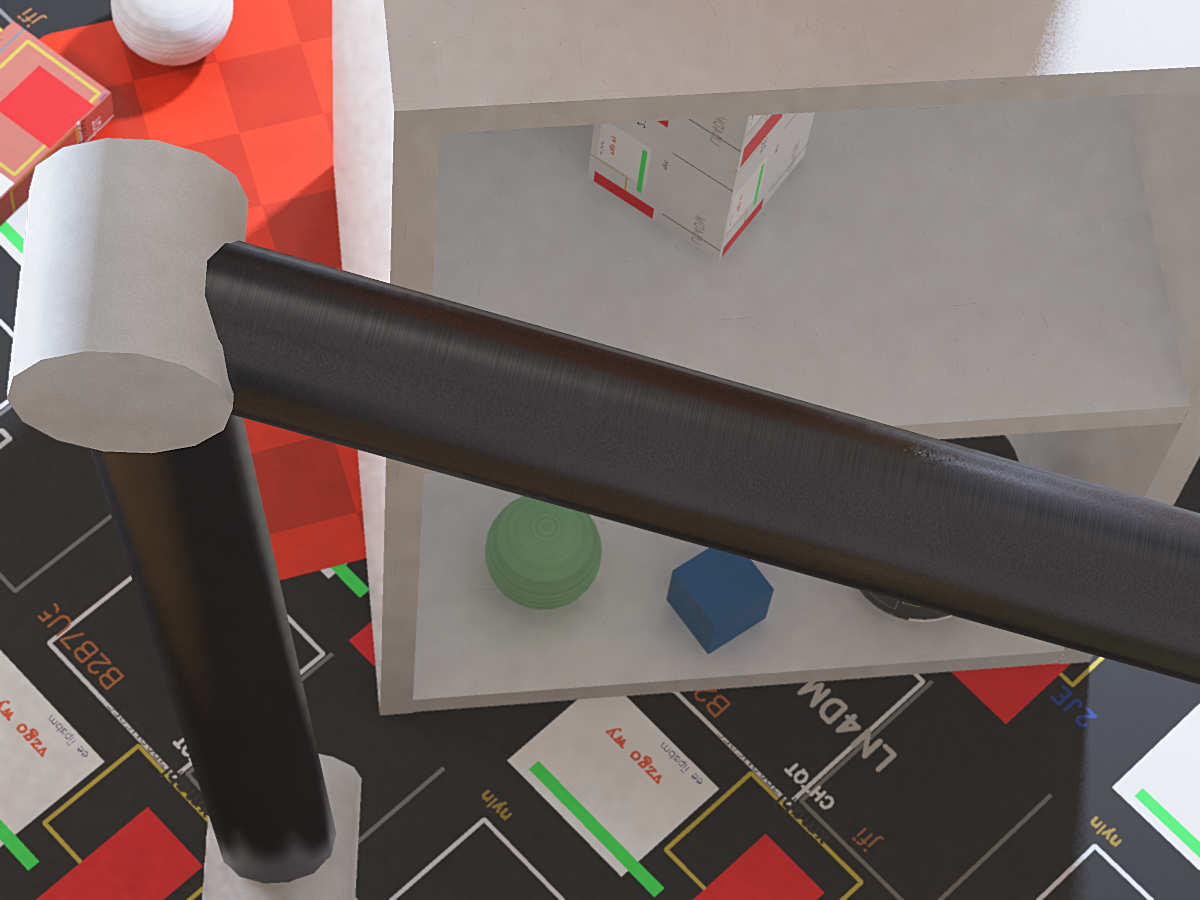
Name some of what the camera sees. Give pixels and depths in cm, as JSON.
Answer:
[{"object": "cube", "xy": [719, 596], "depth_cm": 155.6}]

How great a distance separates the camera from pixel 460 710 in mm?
1576

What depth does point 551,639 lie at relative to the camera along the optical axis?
1.578 metres

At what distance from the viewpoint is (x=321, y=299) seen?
2.997 ft

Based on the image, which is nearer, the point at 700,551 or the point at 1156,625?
the point at 1156,625

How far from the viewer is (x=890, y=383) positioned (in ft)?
4.435

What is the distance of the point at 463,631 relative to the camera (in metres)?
1.577

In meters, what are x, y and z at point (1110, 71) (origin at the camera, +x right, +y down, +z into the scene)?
(0.175, -0.130, 1.109)

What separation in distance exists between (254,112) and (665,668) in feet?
1.263

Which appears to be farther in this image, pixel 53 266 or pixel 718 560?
pixel 718 560

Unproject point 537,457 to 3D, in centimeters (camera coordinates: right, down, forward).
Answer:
(-1.8, 0.2, 91.9)

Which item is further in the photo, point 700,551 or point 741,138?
point 700,551

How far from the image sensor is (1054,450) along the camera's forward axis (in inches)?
62.56

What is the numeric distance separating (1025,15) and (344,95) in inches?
18.26

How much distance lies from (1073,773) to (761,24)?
59.2cm

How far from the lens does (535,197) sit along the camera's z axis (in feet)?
4.527

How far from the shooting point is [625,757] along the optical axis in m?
1.571

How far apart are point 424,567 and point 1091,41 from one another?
0.576m
